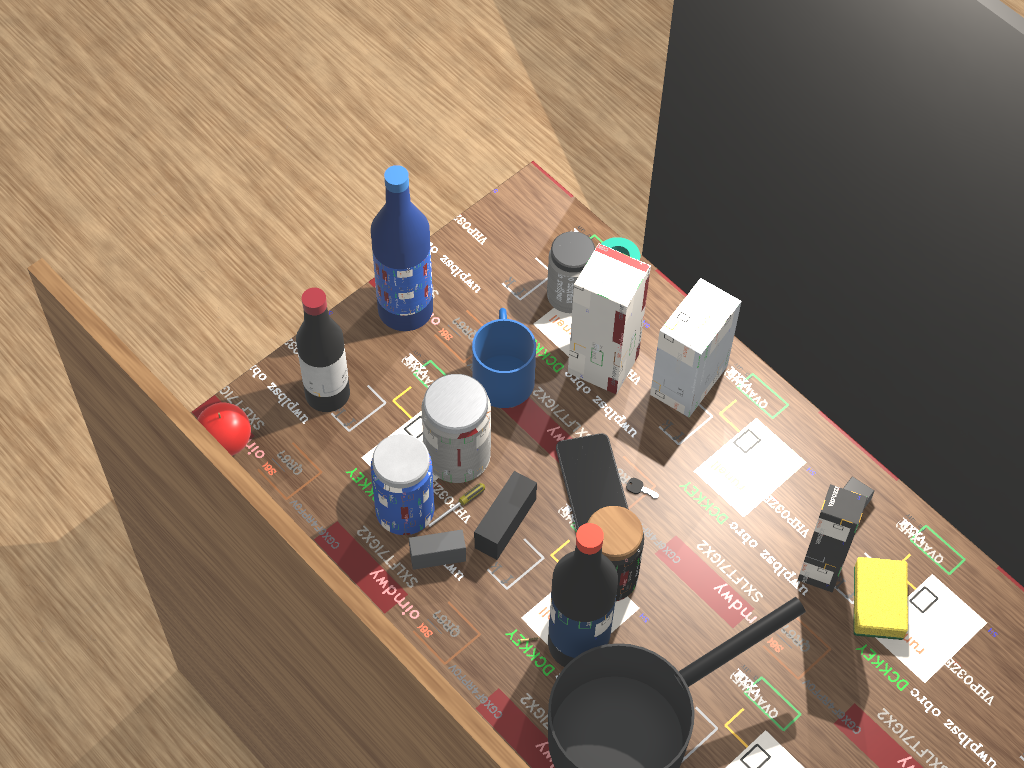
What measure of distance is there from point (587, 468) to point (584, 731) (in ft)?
1.169

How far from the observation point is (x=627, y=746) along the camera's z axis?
224.7cm

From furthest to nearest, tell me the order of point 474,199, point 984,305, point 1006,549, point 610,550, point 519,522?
point 474,199 > point 1006,549 > point 984,305 > point 519,522 > point 610,550

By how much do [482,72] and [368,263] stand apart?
498 mm

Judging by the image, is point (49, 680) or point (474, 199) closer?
point (49, 680)

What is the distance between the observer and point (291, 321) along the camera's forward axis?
132.82 inches

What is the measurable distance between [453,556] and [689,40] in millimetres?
877

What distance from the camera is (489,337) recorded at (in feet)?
8.123

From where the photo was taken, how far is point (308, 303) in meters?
2.293

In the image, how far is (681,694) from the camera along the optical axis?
221.6 centimetres

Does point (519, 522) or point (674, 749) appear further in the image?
point (519, 522)

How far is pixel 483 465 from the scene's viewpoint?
7.932ft

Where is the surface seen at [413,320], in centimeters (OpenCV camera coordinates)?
(-13.3, -8.6, 252.7)

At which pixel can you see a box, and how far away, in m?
(832, 538), 2.241 m

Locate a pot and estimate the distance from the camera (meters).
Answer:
(637, 701), 2.276 meters

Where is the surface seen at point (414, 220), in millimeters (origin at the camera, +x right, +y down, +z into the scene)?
(-123, -207, 2370)

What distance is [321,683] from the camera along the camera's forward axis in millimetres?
2180

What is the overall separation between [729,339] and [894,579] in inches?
14.75

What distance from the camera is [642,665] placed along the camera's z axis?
2.249m
